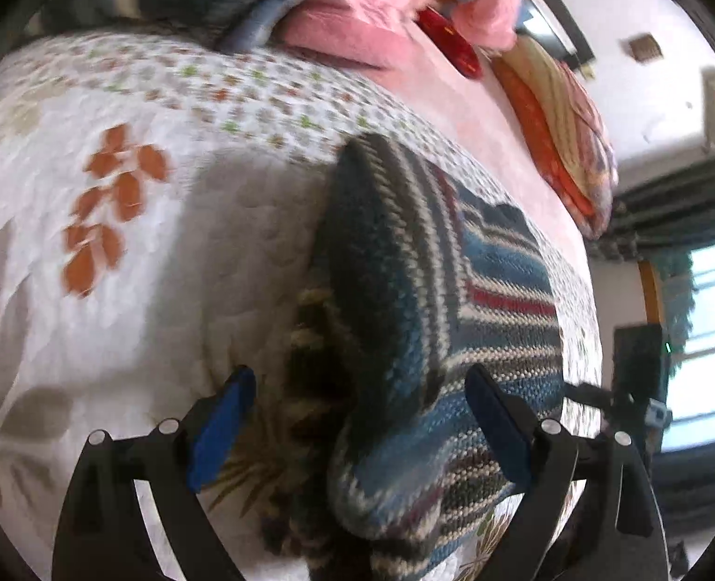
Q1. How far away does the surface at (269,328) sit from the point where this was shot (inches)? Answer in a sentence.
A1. In camera coordinates, the surface at (269,328) has a depth of 6.1 inches.

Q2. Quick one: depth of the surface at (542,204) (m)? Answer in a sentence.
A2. In this image, the depth of the surface at (542,204) is roughly 0.541 metres.

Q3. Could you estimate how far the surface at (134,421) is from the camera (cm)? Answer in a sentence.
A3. Relative to the camera, the surface at (134,421) sits at a depth of 9.7 centimetres.

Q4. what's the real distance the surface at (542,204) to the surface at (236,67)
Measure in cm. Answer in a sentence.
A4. A string stretched from the surface at (542,204) to the surface at (236,67) would measure 64.6 centimetres.

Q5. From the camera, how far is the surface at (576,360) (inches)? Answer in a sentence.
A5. Relative to the camera, the surface at (576,360) sits at a depth of 19.1 inches.

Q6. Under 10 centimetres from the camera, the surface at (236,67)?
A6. No.

